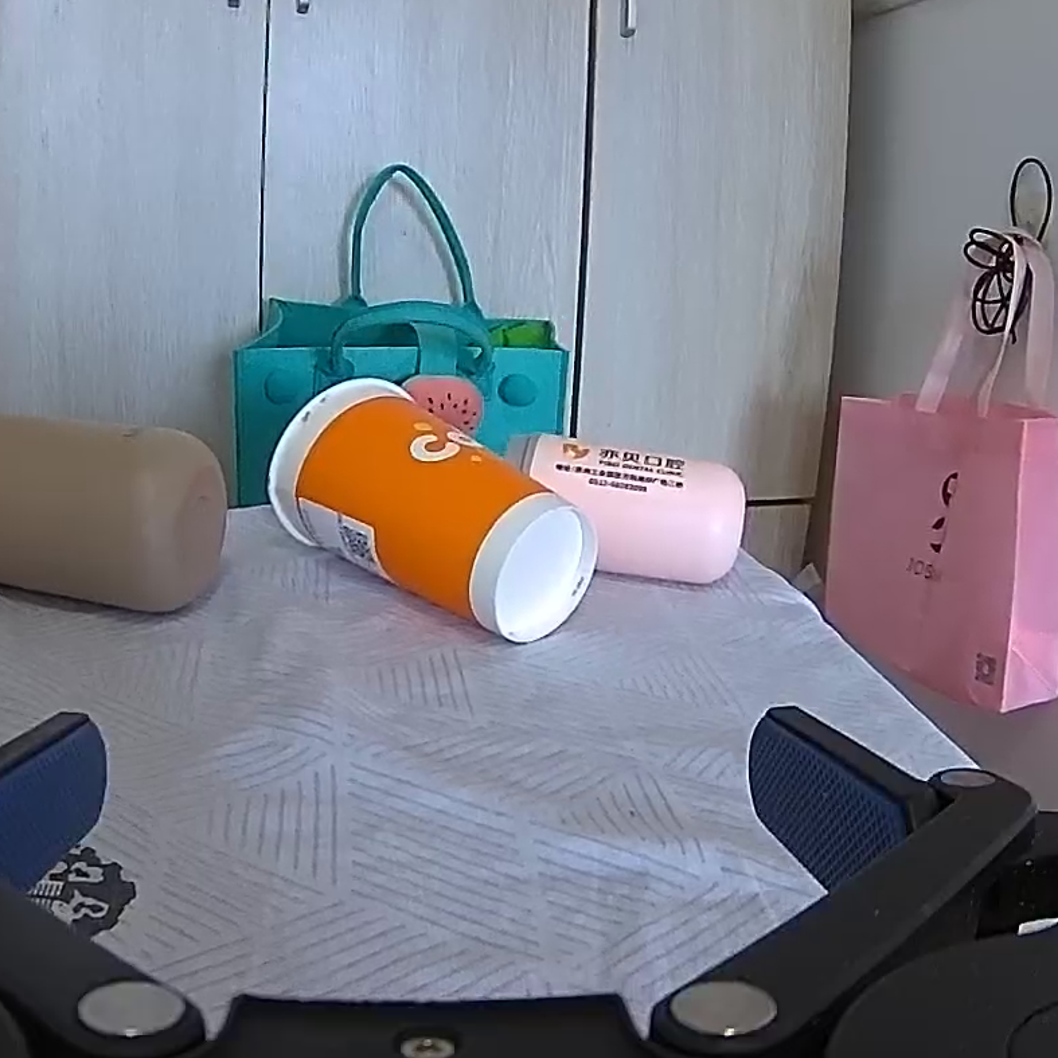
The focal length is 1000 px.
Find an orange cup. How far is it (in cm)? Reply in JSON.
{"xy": [430, 526], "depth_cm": 39.6}
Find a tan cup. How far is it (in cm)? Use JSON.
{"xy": [85, 512], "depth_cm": 37.3}
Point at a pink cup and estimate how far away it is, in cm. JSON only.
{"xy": [632, 506], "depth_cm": 44.4}
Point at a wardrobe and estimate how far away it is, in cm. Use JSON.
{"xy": [398, 28], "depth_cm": 96.7}
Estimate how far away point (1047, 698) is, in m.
0.76
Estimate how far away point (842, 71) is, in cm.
108.0
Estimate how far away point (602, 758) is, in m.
0.31
